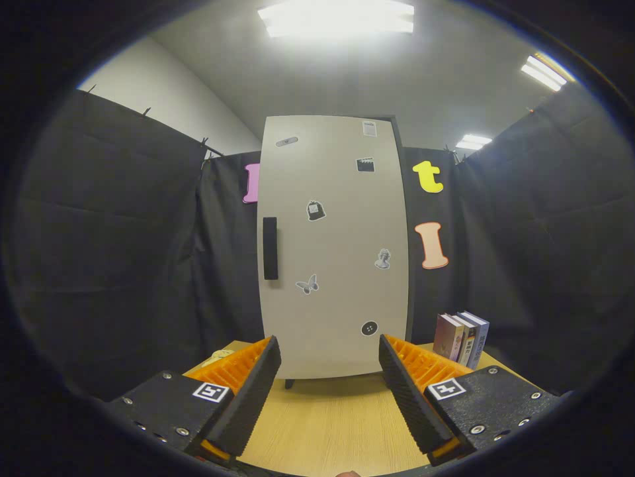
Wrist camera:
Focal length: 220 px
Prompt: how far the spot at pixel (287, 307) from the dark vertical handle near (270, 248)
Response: 6.3 inches.

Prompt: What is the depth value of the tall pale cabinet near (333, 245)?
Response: 19.0 inches.

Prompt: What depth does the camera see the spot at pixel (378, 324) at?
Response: 17.9 inches.

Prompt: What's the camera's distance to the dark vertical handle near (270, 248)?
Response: 18.4 inches.

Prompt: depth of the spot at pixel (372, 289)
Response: 18.3 inches.

